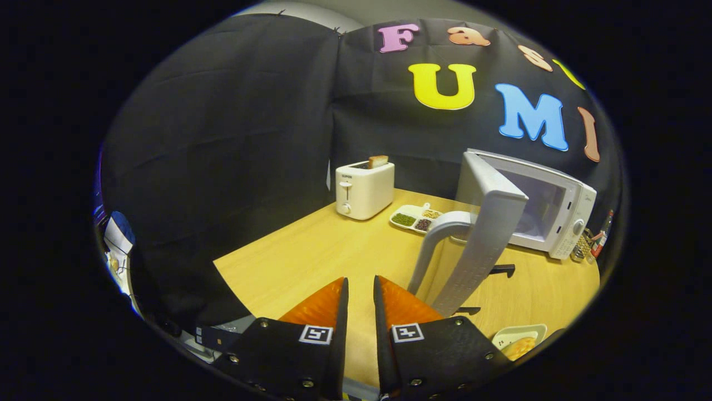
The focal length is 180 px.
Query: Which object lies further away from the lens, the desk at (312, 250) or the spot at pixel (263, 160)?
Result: The spot at pixel (263, 160), I'd say.
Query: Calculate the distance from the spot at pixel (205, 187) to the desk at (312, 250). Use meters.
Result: It's about 0.501 m.
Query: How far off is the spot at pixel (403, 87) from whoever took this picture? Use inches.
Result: The depth is 25.9 in.
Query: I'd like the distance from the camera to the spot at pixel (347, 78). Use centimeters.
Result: Looks like 75.4 cm.
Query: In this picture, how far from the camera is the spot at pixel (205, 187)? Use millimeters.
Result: I'd estimate 478 mm.
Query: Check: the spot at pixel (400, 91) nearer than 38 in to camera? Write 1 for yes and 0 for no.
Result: 1
